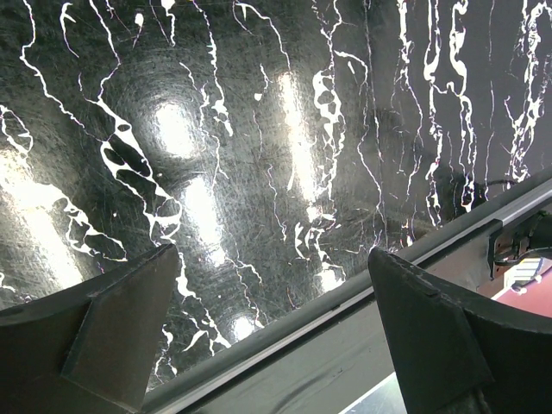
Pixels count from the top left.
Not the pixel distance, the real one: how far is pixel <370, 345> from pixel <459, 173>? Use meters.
0.225 meters
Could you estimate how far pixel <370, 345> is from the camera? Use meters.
0.386 meters
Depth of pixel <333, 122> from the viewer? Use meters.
0.289 meters
